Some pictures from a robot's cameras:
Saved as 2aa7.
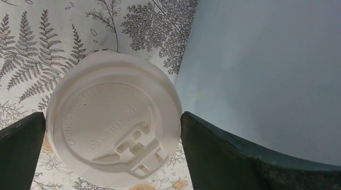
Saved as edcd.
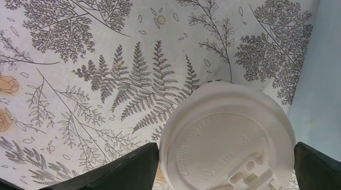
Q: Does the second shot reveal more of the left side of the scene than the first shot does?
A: yes
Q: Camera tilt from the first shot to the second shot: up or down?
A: up
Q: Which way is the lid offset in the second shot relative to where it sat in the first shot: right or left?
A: right
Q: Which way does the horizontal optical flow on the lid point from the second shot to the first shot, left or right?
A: left
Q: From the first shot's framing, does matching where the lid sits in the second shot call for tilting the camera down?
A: no
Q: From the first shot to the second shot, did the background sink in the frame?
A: yes
